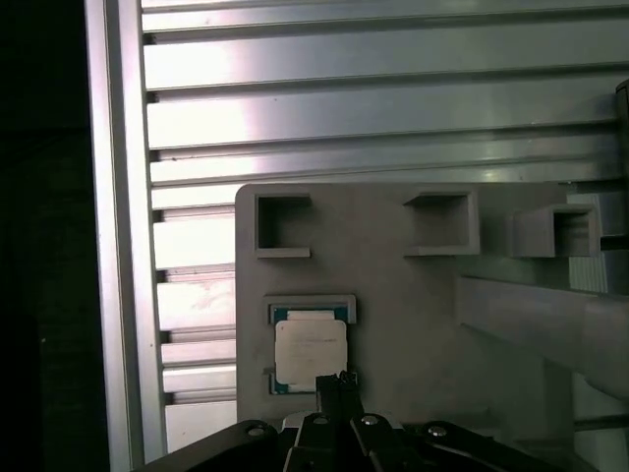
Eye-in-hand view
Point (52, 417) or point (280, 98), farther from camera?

point (52, 417)

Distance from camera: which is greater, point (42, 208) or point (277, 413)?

point (42, 208)

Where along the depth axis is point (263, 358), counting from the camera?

about 248 millimeters

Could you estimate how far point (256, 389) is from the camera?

about 247 millimeters

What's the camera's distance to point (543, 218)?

about 218 millimeters

